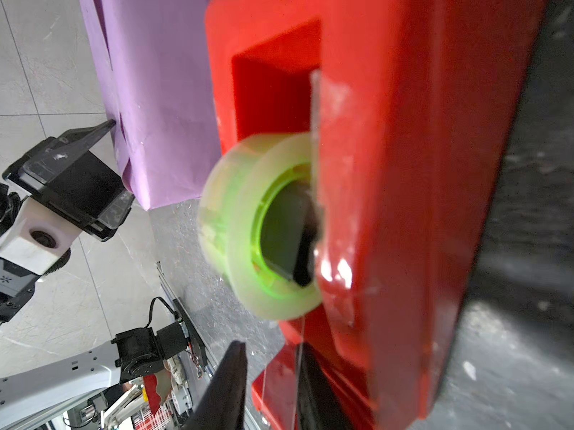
- depth at the point at 99,49: 15.7 cm
- the point at 544,39 observed depth: 6.8 cm
- depth to the point at 78,329: 67.1 cm
- true distance the point at 283,416 to the point at 51,339: 89.2 cm
- farther target (the point at 63,197, the point at 51,339): the point at 51,339
- the point at 283,416 z distance from camera: 9.3 cm
- the point at 90,220 distance to camera: 23.3 cm
